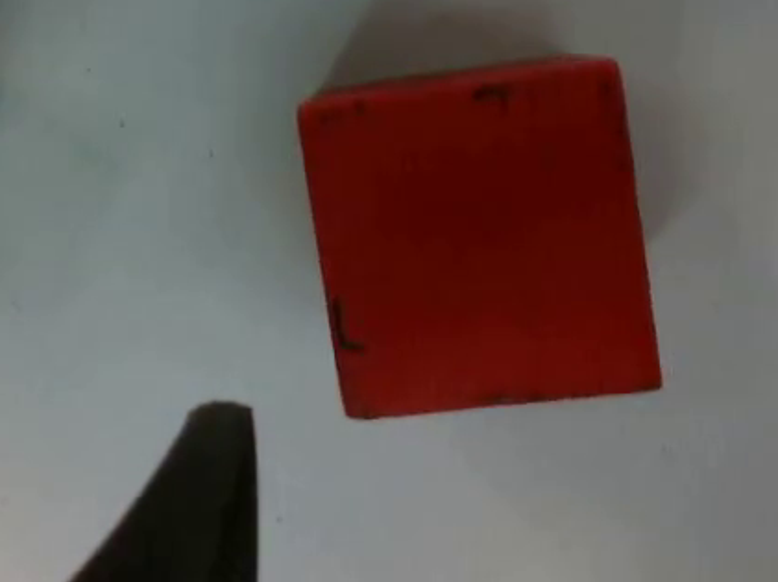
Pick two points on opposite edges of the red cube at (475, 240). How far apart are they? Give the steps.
Real size ≈ 4.8 cm
Endpoints: (321, 260), (640, 219)
Apparent size = √((640 - 321)² + (260 - 219)²) = 322 px
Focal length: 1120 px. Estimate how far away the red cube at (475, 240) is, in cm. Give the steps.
Distance = focal length · real size / apparent size = 1120 · 4.8 / 322 = 16.7 cm
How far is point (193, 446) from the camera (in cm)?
10.4
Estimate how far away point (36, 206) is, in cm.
22.6
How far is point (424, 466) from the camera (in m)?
0.226
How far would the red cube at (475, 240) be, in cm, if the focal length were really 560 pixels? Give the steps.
Distance = focal length · real size / apparent size = 560 · 4.8 / 322 = 8.3 cm
